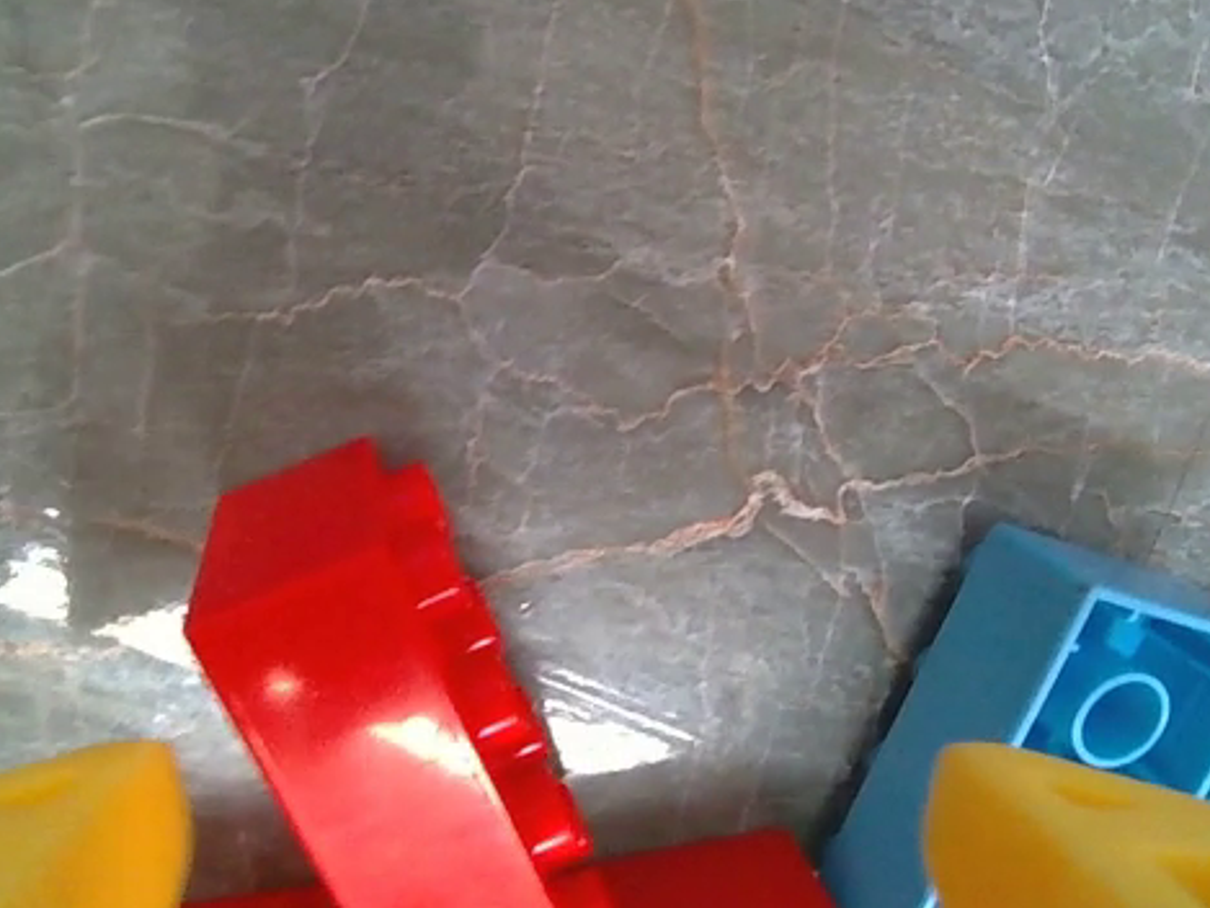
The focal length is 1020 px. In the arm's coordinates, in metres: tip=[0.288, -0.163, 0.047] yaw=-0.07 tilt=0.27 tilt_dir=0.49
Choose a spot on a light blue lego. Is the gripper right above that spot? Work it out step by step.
Light blue lego: pixel (1077, 656)
Going straight down, the gripper lands at: (531, 732)
Gap right in the image ~ 0.069 m
Gap up in the image ~ -0.005 m (as if seen from straight overhead; perspective puts the point's pixel above the landing spot)
Image right, in the arm's axes = (cos(yaw), sin(yaw)) = (cos(-0.07), sin(-0.07)) = (0.998, -0.070)
Image up, in the arm's axes = (-sin(yaw), cos(yaw)) = (0.070, 0.998)
Move = gap right * image right + gap up * image up = 0.069 * (0.998, -0.070) + (-0.005) * (0.070, 0.998) = (0.069, -0.010) m
Goal = tip + move = (0.288, -0.163) + (0.069, -0.010) = (0.357, -0.173) m
Distance to move = sqrt(0.069**2 + (-0.010)**2) = 0.070 m
Lined up (within 0.02 m)? 0.070 >= 0.02, so no
